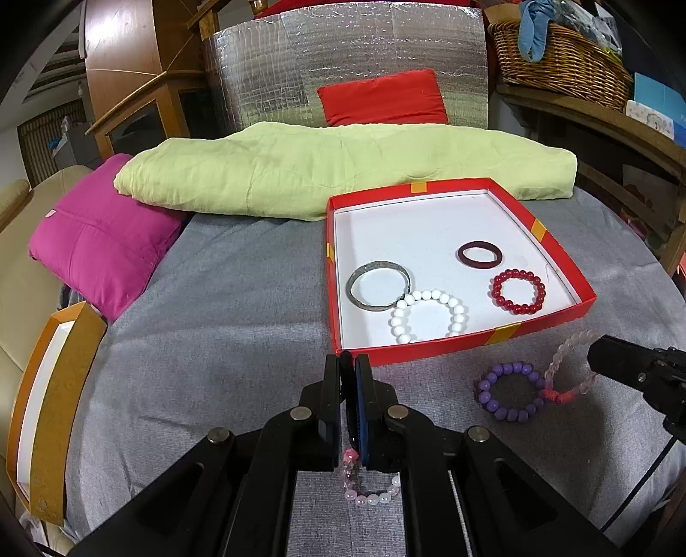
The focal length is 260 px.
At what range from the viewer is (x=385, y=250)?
0.302 meters

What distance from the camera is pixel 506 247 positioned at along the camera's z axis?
0.890 feet

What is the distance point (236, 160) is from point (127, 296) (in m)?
0.280

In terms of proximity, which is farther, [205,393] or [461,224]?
[461,224]

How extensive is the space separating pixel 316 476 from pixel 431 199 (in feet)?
1.236

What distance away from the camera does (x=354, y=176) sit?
1.223ft

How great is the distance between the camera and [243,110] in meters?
0.750

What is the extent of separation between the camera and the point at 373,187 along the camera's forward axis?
372mm

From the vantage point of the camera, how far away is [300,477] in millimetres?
147

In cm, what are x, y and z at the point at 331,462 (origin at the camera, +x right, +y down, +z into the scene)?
(-0.3, 5.1, 6.7)

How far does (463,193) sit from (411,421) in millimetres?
389

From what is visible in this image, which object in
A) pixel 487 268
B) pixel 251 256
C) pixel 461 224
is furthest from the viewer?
pixel 251 256

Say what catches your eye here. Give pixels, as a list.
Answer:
- pink-and-white bead bracelet [369, 497]
- translucent pink bracelet [566, 364]
- dark red ring [463, 257]
- orange-rimmed lid [56, 386]
- silver bangle [377, 266]
- purple bead bracelet [493, 381]

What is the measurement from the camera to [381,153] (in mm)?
383

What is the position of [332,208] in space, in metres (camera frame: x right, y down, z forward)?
(-0.015, -0.124, 0.368)

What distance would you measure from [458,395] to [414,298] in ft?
0.320

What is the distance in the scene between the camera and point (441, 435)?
0.072m
